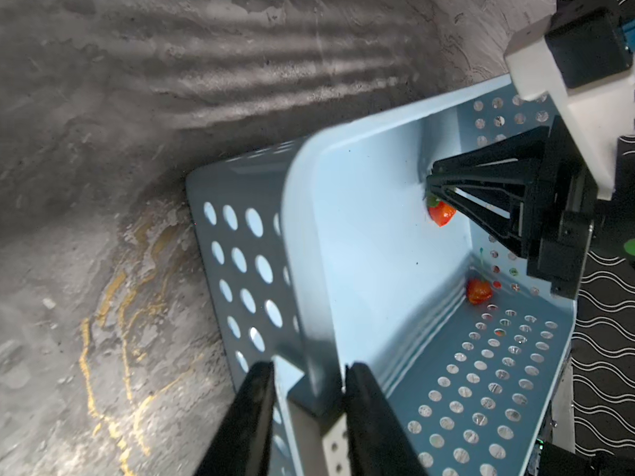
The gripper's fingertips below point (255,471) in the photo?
no
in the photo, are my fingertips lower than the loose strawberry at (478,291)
yes
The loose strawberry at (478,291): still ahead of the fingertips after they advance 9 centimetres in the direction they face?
yes
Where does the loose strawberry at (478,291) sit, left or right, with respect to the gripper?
right
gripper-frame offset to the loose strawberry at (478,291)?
right: 15.4 centimetres / down: 14.4 centimetres / forward: 19.6 centimetres
